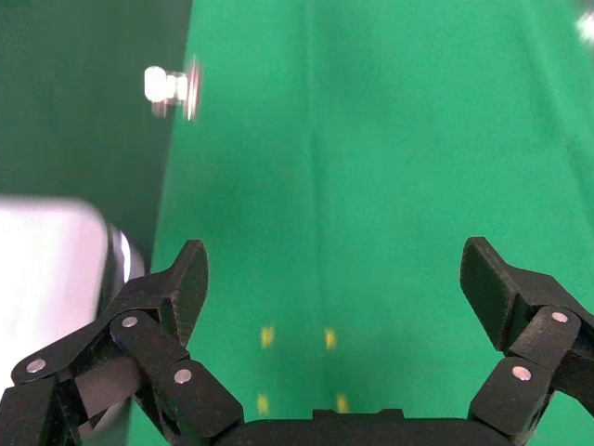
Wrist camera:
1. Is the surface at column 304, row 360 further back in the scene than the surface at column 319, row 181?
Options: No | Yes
No
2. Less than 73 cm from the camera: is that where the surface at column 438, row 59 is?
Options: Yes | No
Yes
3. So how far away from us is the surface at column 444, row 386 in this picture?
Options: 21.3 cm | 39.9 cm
39.9 cm
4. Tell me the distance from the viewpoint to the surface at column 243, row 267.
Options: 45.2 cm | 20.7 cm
45.2 cm
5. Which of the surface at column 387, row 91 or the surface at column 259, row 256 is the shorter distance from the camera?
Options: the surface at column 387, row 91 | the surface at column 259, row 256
the surface at column 259, row 256
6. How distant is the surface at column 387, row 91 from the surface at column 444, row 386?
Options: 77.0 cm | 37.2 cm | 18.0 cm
37.2 cm
